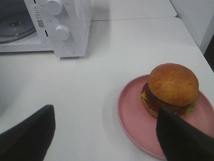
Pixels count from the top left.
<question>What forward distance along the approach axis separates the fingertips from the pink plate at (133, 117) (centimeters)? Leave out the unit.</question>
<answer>20.7</answer>
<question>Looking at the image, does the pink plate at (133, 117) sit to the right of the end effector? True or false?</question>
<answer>True.</answer>
